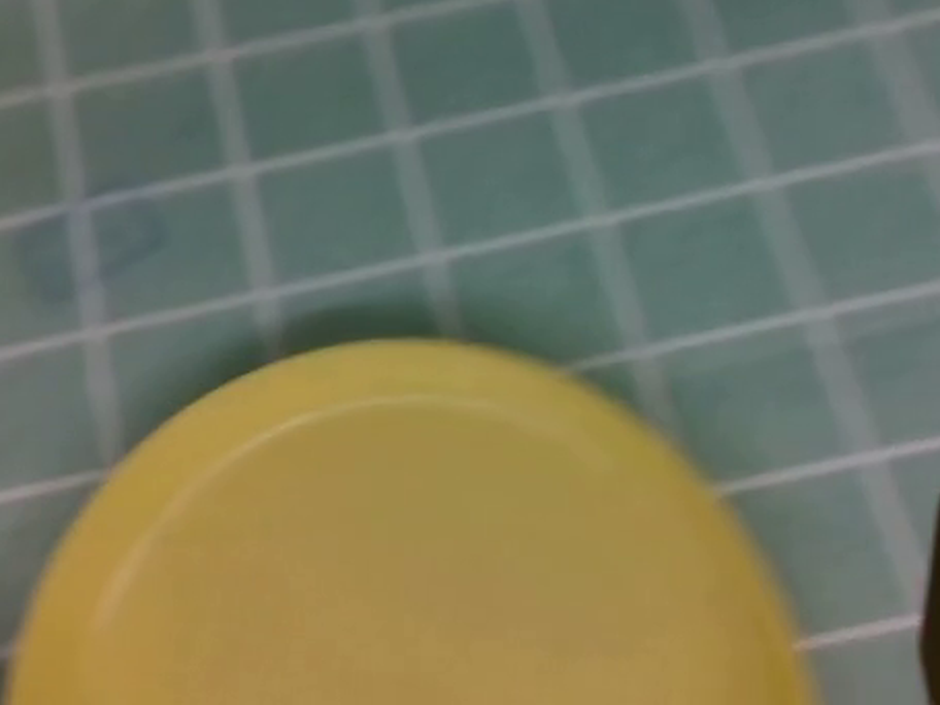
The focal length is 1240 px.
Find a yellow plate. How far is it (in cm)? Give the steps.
Position in the image: (400, 541)
Edges: (75, 522), (736, 522)
Size in the image = 736 - 75 = 661 px
Actual size ≈ 17.6 cm
Distance = focal length × actual size / size in the image = 1240 × 17.6 / 661 = 33.0 cm
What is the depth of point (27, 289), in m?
0.385
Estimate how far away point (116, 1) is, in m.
0.419
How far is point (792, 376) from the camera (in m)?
0.364
